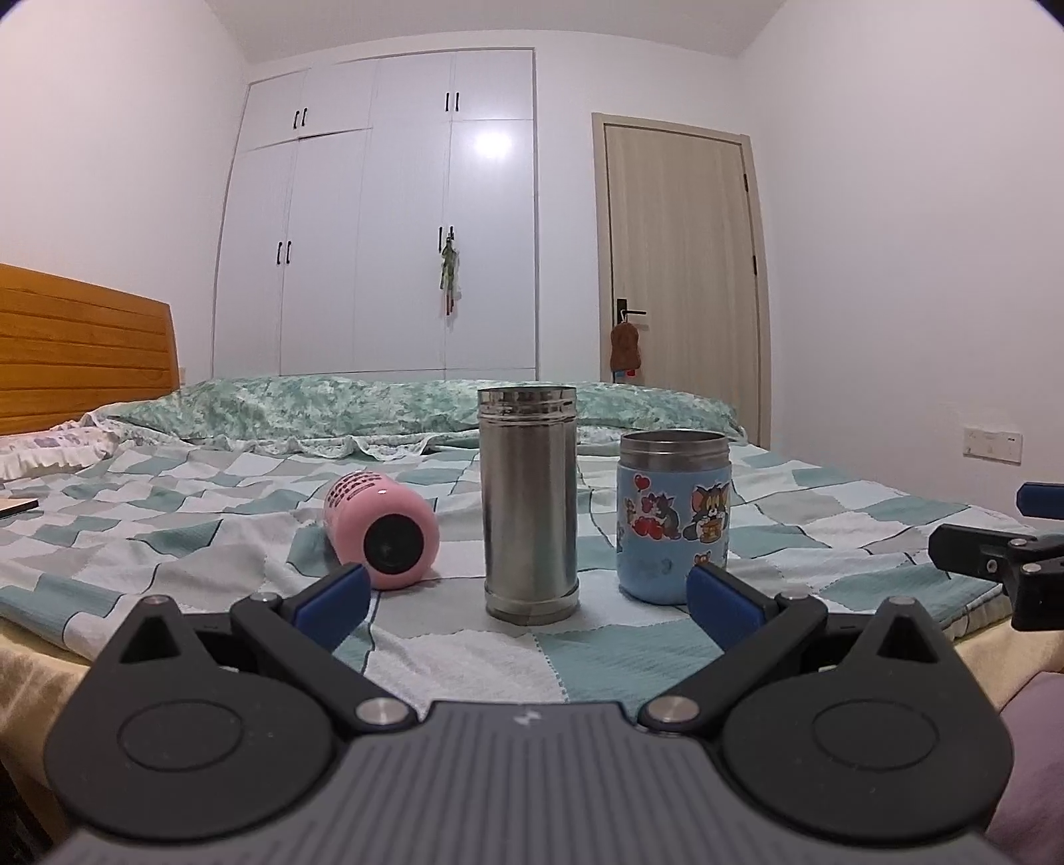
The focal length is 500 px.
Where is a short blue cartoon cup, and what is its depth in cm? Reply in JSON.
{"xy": [673, 516], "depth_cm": 30.4}
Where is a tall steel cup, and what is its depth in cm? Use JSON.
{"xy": [531, 503], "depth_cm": 28.9}
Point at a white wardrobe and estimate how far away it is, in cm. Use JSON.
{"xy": [380, 220], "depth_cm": 218.2}
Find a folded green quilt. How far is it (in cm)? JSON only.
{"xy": [333, 406], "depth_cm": 121.5}
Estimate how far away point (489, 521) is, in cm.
30.4
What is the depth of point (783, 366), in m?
2.271
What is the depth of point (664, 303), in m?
2.303
